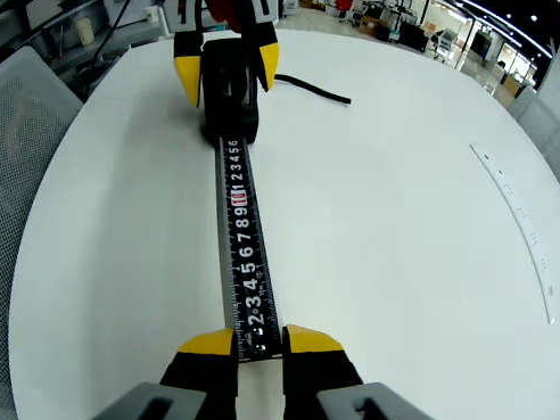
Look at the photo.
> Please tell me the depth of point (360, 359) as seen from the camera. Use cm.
12.3 centimetres
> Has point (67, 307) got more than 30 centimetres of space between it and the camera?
no
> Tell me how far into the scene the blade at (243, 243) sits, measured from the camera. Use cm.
14.2 centimetres
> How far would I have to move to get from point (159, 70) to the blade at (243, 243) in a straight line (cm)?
33.9 centimetres
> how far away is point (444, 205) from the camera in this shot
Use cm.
20.0 centimetres
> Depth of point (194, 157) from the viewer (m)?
0.198 metres
